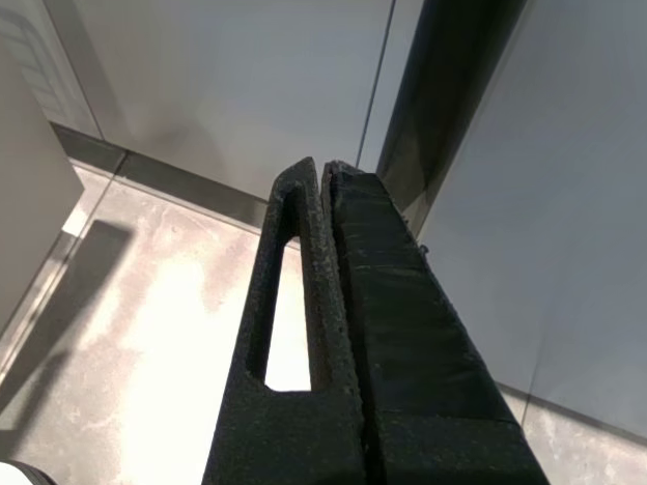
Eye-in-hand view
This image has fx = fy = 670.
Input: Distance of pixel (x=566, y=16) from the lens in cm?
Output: approximately 29.5 centimetres
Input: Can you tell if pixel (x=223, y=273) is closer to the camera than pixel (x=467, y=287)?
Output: nope
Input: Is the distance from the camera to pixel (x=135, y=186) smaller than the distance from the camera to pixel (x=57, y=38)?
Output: nope
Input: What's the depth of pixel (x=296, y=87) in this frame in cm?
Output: approximately 54.3 centimetres
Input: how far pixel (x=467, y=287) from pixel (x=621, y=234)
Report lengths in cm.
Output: approximately 16.7 centimetres
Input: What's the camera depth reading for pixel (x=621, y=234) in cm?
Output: approximately 42.4 centimetres
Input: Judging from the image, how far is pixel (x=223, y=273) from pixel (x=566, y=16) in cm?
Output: approximately 62.9 centimetres
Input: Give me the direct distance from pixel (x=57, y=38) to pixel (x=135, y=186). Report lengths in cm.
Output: approximately 29.8 centimetres
